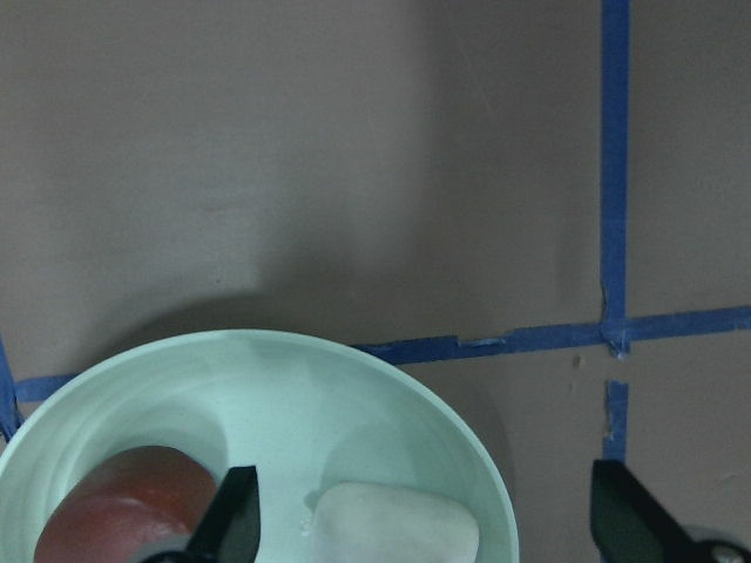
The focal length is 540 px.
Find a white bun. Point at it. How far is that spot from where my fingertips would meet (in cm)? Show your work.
Where the fingertips would meet: pixel (420, 478), depth ≈ 16.0 cm
White bun: pixel (399, 530), depth ≈ 19.5 cm
Ahead = object depth - fingertip depth = 19.5 - 16.0 = 3.5 cm
Right of the fingertips ≈ -0.5 cm
Down from the fingertips ≈ 3.1 cm
Distance = √(ahead² + right² + down²) = √(3.5² + (-0.5)² + 3.1²) = 4.7 cm
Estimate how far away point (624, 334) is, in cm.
21.6
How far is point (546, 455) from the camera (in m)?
0.227
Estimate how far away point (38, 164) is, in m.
0.190
